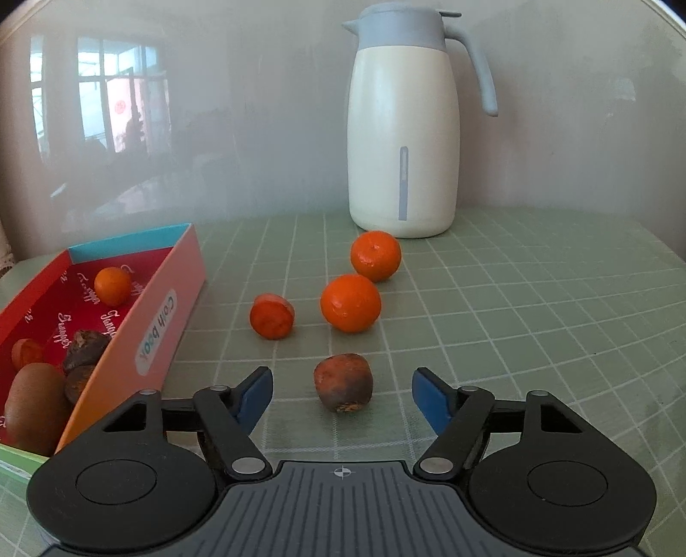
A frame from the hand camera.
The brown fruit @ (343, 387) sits 15 cm from the camera.
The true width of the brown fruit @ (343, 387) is 3 cm.
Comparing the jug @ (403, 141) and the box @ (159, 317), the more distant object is the jug.
